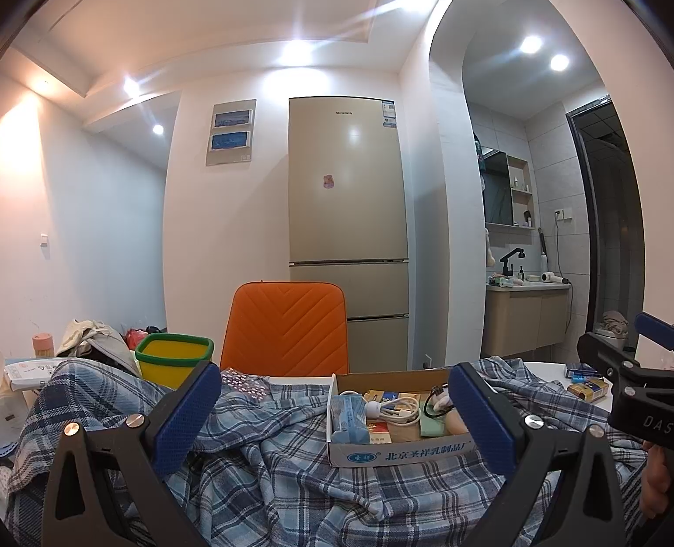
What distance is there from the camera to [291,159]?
108.6cm

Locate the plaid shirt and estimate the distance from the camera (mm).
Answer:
(264, 487), 186 mm

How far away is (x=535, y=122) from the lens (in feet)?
5.221

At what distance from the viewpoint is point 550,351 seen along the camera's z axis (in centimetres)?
157.1

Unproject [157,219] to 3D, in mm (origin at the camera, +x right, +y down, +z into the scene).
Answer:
(-2362, -742, 2935)

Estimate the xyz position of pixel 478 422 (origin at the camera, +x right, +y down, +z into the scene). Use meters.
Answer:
(0.052, 0.054, 0.078)

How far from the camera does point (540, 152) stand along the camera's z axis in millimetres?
1622

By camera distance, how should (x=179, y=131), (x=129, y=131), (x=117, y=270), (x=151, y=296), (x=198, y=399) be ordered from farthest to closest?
1. (x=151, y=296)
2. (x=117, y=270)
3. (x=129, y=131)
4. (x=179, y=131)
5. (x=198, y=399)

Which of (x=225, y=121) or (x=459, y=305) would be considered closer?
(x=459, y=305)

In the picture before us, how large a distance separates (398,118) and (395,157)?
0.770 m

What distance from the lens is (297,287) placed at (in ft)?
2.419

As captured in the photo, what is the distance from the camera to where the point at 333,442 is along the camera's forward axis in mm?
243

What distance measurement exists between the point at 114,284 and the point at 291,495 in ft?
10.494

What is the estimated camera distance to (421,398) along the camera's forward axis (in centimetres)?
38.7

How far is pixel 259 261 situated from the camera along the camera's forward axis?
158.0 centimetres

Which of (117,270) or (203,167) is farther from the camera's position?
(117,270)

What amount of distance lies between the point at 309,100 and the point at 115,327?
2.953m

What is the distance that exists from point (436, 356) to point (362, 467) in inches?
49.91
